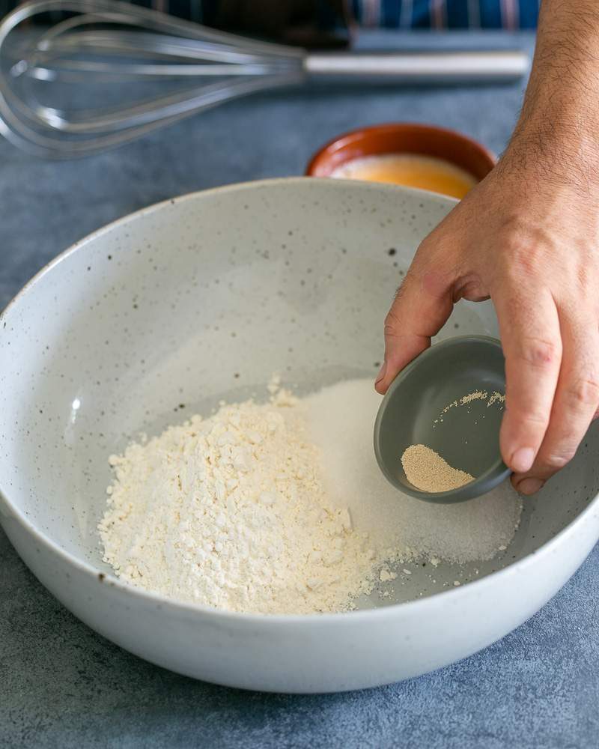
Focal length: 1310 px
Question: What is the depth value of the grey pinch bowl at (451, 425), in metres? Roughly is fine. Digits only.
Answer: 0.59

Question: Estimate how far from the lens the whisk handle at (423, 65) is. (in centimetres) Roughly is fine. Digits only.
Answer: 85

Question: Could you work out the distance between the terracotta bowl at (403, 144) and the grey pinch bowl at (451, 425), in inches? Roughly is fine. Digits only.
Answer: 9

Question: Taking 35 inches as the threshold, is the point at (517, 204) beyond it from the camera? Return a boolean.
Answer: false

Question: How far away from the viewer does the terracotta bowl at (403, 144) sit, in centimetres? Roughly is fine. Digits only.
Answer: 75

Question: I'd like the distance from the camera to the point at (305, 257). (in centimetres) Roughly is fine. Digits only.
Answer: 68

